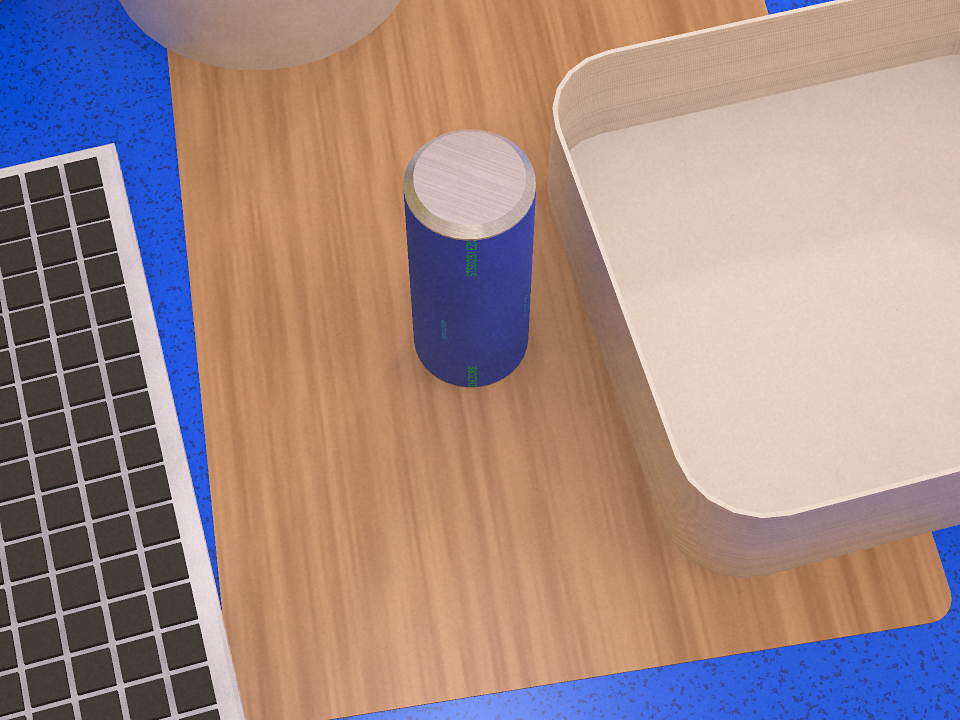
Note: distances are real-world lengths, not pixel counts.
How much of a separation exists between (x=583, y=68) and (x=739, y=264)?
119 mm

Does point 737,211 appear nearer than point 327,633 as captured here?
No

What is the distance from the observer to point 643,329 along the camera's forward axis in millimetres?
795

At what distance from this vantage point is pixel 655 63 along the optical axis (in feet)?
2.66

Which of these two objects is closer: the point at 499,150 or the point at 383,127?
the point at 499,150

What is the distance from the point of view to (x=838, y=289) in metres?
0.81

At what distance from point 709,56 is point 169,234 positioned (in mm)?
274

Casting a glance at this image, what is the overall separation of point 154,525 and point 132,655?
5.8 centimetres

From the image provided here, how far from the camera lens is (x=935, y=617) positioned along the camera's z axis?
731mm

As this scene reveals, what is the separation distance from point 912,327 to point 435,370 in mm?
224

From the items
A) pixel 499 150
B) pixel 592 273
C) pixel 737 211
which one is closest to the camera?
pixel 499 150

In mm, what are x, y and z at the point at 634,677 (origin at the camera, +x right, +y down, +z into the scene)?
(65, 134, 719)

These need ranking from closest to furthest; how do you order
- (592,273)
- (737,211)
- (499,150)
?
(499,150), (592,273), (737,211)

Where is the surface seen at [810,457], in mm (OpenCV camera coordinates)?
(148, 44, 763)

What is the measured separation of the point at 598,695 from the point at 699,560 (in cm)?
7.4

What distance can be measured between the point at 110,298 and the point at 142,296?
1.5 centimetres

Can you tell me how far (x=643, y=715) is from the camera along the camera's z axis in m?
0.71

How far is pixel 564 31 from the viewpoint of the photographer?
2.897 feet

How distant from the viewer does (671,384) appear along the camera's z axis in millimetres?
781

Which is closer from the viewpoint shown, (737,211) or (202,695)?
(202,695)

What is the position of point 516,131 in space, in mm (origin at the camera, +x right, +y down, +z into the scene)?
(18, -114, 853)

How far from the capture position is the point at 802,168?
838mm

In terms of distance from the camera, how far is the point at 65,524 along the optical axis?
734 mm
